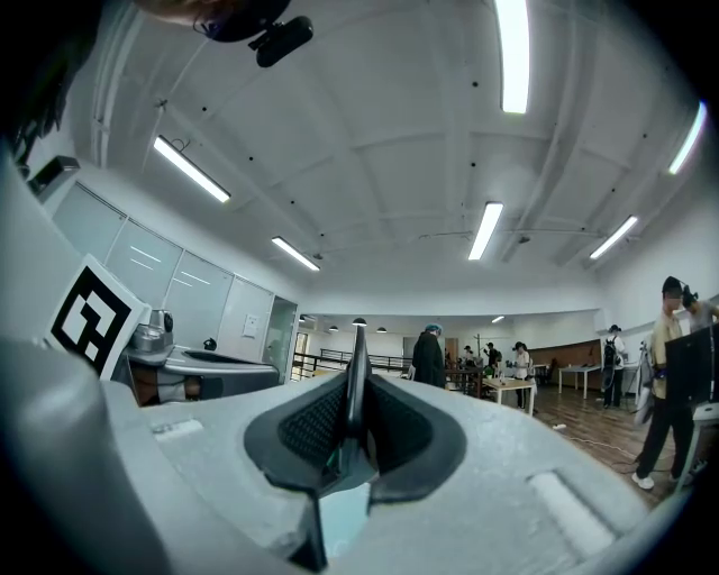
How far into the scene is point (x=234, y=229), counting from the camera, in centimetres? I'd estimate 279.2cm.
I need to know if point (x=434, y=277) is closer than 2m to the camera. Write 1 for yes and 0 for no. 0
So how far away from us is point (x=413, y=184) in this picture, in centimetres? Estimated at 227.3cm.
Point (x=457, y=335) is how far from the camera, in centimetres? Somewhere near 601.8cm.
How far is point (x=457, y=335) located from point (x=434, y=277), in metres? Approximately 3.728m.
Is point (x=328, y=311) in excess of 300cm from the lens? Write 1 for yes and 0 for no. 1
